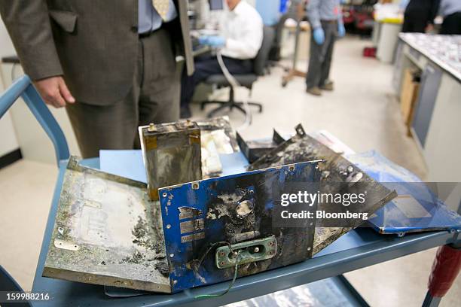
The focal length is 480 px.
[request] How far does the electrical cord at pixel (234, 86) lie from the point of view of this shot? Roughly is fine.
[reply] Around 2.7 m.
